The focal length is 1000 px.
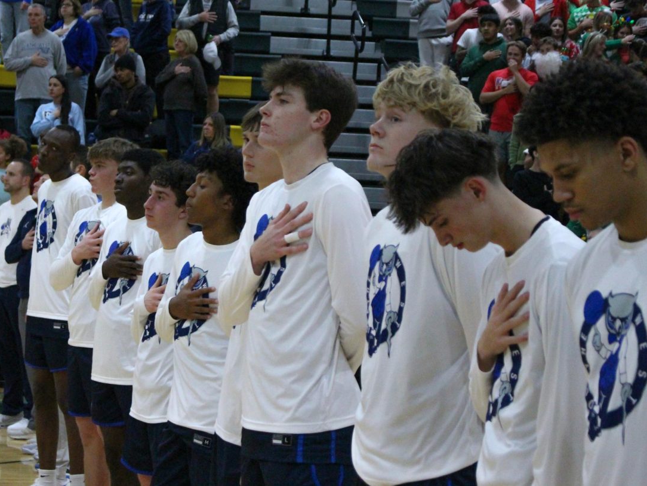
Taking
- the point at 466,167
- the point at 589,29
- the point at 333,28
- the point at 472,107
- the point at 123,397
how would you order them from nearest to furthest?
the point at 466,167, the point at 472,107, the point at 123,397, the point at 589,29, the point at 333,28

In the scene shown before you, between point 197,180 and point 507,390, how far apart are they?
2.07 metres

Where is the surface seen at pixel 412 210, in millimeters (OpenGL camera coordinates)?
(211, 76, -2355)

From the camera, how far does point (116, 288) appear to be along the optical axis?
4794mm

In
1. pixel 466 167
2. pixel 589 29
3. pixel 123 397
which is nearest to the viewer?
pixel 466 167

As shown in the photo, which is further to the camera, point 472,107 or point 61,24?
point 61,24

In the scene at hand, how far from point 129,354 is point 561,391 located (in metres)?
3.02

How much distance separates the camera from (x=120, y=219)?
507 cm

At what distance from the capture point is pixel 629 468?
6.04 feet

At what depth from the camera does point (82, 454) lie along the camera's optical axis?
18.7 ft

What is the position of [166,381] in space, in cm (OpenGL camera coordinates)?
(-66, -58, -420)

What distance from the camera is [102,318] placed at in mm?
4813

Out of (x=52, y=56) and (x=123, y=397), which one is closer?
(x=123, y=397)

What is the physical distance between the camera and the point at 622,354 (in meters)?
1.88

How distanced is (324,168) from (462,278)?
2.70ft

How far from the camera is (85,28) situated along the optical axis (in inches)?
431

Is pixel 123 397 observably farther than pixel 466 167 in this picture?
Yes

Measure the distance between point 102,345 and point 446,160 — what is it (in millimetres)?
2859

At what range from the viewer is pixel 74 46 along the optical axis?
1100cm

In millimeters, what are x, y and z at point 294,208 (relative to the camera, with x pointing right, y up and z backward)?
(-91, 109, -3130)

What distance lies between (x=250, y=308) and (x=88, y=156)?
8.71ft

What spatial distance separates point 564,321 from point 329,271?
109cm

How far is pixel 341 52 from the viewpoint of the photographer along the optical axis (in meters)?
11.9
